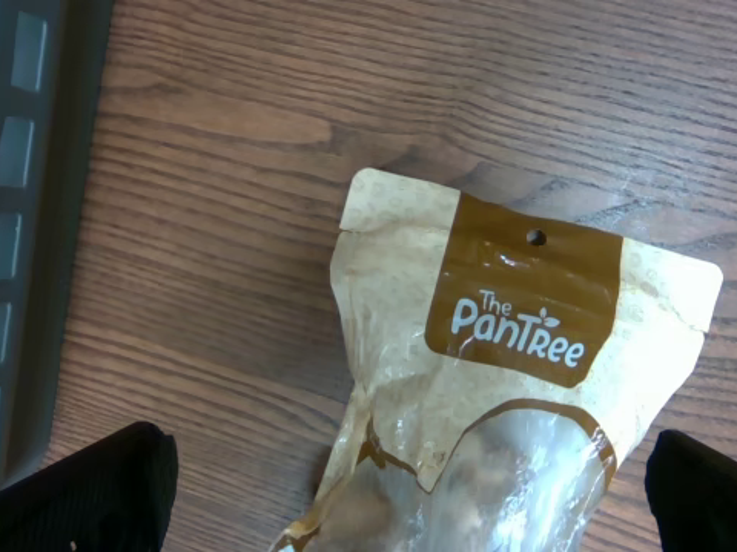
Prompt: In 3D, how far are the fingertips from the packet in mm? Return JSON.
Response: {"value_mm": 102}

